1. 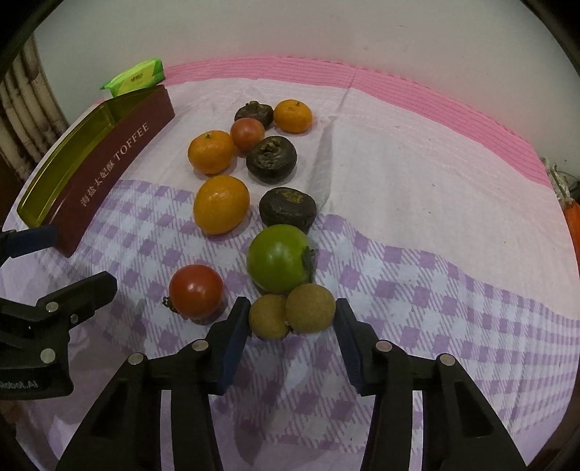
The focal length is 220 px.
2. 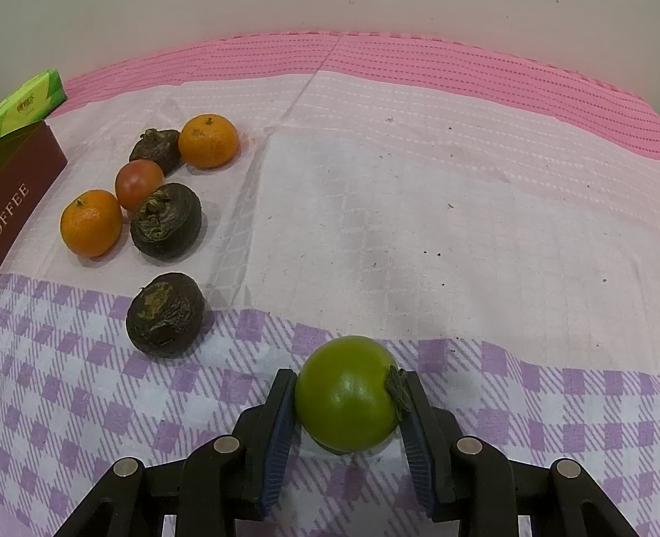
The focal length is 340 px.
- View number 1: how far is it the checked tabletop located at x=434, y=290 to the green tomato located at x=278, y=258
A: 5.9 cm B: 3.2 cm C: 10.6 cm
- C
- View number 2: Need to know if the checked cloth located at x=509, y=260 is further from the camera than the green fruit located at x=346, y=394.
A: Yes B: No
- A
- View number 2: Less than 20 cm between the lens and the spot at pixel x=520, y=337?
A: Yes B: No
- A
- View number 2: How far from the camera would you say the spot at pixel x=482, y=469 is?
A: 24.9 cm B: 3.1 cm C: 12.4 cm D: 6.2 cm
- D
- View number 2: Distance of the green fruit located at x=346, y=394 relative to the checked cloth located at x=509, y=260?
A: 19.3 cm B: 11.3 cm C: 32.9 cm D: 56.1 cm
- B
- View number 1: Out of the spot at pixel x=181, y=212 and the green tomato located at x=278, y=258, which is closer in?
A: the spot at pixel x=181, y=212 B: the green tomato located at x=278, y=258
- B
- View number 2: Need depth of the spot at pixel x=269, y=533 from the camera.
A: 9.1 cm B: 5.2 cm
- A
